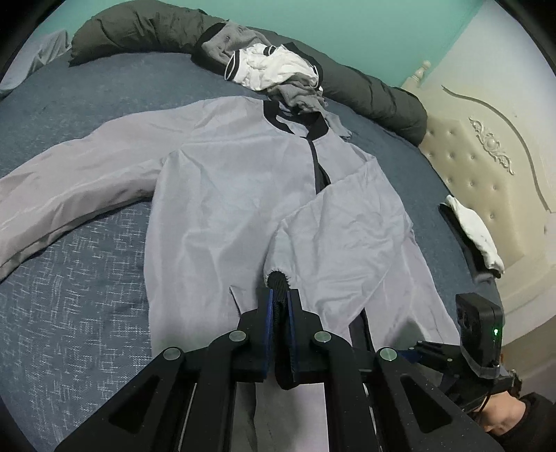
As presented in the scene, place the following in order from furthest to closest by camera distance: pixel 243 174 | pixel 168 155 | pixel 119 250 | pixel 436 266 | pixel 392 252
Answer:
1. pixel 436 266
2. pixel 392 252
3. pixel 243 174
4. pixel 168 155
5. pixel 119 250

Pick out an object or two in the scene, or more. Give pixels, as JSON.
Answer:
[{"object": "blue bed cover", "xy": [70, 296]}]

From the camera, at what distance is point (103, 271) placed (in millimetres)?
156

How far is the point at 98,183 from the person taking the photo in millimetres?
160

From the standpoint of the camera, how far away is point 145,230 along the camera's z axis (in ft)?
0.646

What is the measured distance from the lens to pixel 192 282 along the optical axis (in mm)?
183

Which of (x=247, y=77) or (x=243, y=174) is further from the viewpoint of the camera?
(x=247, y=77)

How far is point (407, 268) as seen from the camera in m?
0.339

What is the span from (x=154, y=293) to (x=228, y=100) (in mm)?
353

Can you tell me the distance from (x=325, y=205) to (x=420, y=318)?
0.807 feet

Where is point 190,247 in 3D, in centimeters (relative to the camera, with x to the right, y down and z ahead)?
(-8.6, 0.9, 19.7)

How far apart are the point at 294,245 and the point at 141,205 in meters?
0.184

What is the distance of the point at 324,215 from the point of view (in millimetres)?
297

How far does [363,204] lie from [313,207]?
123mm

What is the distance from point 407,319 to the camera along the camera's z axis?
266 mm

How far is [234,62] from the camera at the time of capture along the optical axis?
0.467 m

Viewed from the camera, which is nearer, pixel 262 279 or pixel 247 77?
pixel 262 279

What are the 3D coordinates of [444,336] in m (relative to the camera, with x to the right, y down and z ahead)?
(0.307, 0.182, 0.276)
